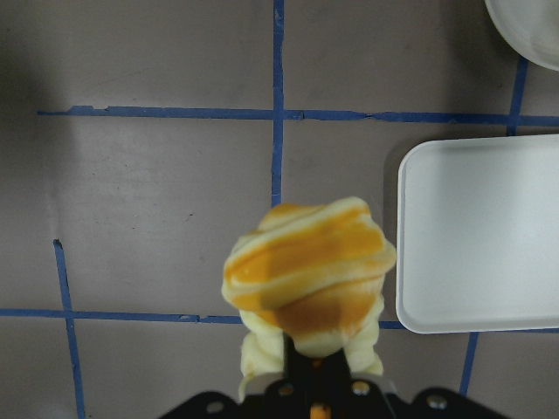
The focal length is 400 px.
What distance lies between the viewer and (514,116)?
1.335ft

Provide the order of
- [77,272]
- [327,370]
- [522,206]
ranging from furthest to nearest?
[77,272], [522,206], [327,370]

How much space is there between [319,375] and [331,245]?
1.64 inches

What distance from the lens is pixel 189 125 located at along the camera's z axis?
41.7 cm

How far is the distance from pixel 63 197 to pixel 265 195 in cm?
22.1

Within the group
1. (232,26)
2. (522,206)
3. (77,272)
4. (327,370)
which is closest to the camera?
(327,370)

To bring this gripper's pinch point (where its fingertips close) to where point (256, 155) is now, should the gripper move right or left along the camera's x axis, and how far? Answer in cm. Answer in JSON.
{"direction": "left", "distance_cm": 4.1}

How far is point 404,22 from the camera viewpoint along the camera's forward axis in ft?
1.263

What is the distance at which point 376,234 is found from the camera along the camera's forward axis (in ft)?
0.461

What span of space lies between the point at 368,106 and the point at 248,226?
17.9cm

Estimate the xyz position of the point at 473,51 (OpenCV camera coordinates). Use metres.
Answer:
(0.184, -0.151, 0.391)

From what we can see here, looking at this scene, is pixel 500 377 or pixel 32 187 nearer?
pixel 32 187

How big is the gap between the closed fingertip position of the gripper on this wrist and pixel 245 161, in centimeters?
29.2

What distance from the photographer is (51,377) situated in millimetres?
509

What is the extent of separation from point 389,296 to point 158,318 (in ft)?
0.895

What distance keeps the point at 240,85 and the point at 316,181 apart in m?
0.125

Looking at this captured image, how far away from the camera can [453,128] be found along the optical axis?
412 mm

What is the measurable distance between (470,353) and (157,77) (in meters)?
0.473

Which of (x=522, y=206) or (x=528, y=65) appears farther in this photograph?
(x=522, y=206)

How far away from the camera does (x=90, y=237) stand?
1.485ft

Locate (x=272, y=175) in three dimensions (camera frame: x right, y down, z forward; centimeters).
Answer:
(-1.4, -3.4, 43.0)

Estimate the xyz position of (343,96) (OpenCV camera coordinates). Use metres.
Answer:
(0.059, -0.111, 0.405)

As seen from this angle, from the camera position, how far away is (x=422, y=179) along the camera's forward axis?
42.5 centimetres

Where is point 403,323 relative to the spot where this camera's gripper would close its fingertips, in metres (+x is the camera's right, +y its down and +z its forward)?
(0.125, 0.074, 0.303)

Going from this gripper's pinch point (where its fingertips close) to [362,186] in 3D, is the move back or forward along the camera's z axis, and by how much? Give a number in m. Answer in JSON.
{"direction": "forward", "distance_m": 0.271}

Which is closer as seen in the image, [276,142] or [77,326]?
[276,142]

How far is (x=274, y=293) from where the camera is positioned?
0.133 metres
